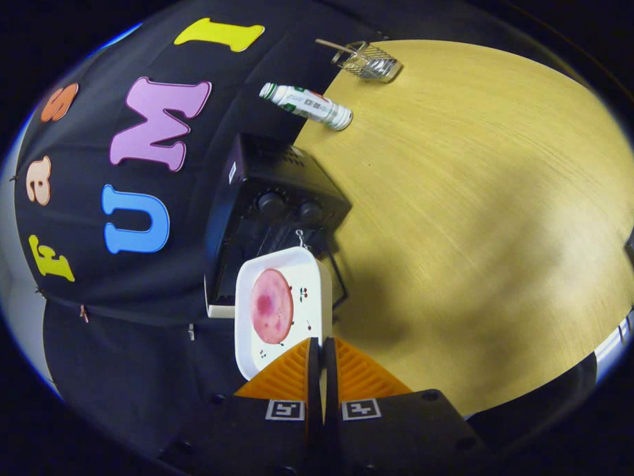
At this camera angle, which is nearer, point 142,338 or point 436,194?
point 436,194

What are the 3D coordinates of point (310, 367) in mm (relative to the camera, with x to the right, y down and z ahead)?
(-4, 77, 100)

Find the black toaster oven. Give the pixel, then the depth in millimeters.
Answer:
(264, 197), 296 millimeters

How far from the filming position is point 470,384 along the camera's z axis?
6.15 inches

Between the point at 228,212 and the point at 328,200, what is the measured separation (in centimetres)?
15.1

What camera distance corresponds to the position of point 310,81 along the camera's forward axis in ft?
1.963

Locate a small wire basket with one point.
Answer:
(366, 61)

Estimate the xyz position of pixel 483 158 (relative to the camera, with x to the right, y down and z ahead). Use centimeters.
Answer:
(19.0, -10.9, 19.5)

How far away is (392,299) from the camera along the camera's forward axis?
0.283 meters

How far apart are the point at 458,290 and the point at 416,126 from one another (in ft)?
0.886

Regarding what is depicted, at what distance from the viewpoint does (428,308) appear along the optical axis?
0.772 ft

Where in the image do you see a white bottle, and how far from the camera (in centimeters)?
(307, 105), 36.3 centimeters

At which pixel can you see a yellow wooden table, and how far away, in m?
[486, 217], 0.192 m

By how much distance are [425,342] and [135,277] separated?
112.7cm

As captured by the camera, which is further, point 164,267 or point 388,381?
point 164,267

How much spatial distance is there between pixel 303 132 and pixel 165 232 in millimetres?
669

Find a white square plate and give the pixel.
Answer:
(312, 273)

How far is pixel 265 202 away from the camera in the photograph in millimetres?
294

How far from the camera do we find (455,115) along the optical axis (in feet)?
0.731

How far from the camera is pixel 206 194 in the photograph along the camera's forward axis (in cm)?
74.9

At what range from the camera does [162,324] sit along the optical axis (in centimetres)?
79.0

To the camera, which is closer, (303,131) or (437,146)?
(437,146)
